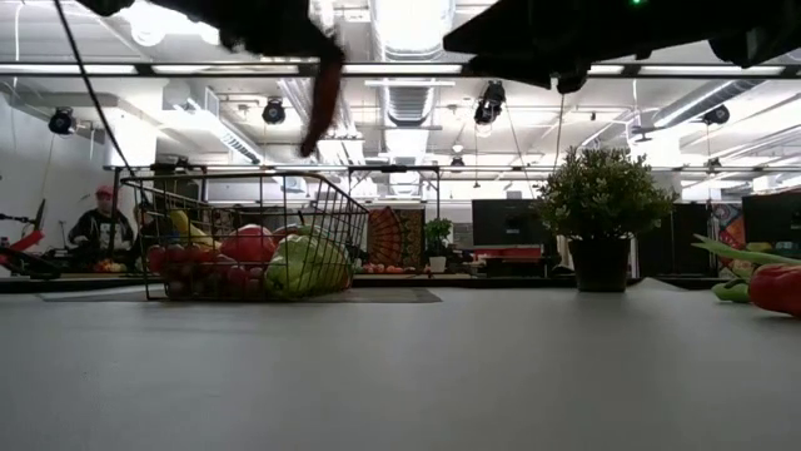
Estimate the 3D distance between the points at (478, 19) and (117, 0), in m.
0.317
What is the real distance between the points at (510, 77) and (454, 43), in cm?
8.1
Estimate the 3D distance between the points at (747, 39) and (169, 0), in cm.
43.6
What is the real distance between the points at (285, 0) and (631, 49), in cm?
26.1
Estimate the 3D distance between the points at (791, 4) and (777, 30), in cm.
2.0
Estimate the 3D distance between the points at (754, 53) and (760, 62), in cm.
5.9
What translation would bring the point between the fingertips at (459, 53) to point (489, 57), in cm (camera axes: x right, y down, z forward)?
3.1, -0.5, 2.1
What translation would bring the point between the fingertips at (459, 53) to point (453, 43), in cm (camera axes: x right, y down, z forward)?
-1.0, 0.7, -3.7
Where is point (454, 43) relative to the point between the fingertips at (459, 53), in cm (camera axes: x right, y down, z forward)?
-0.9, 0.8, -3.7
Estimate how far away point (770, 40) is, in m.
0.256
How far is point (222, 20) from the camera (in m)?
0.359
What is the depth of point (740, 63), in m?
0.318
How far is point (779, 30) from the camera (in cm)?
24.9
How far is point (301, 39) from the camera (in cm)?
39.0
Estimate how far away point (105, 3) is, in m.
0.358
